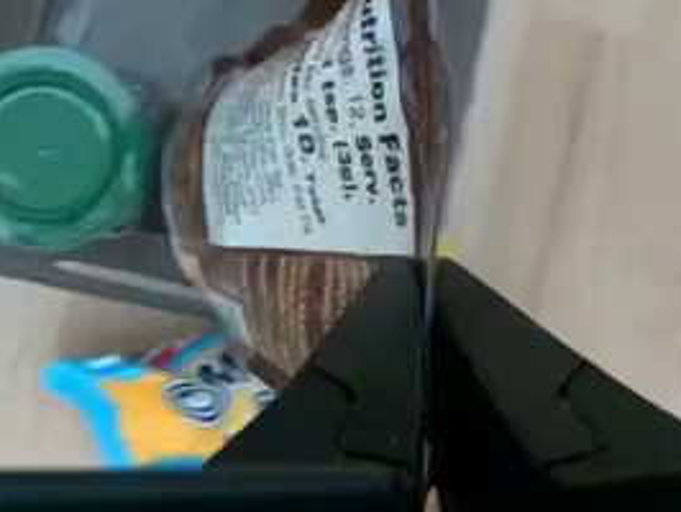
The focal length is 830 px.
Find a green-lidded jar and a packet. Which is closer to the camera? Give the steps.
Green-lidded jar: pixel (39, 147), depth: about 17.7 cm
Packet: pixel (326, 147), depth: about 11.9 cm
Compare the depths: 11.9 < 17.7
Closer to the camera: packet
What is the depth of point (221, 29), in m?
0.296
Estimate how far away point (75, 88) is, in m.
0.179
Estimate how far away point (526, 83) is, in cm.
31.3
